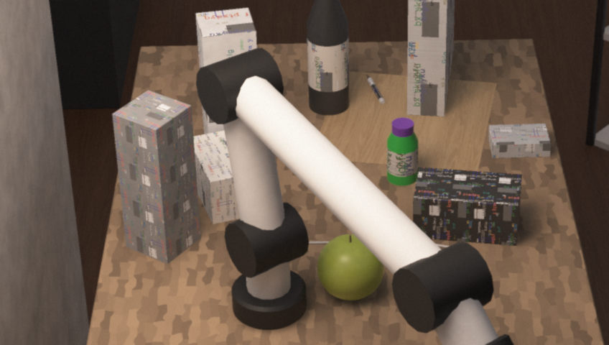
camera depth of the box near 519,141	8 feet
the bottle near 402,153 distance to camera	7 feet
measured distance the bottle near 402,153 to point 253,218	1 foot
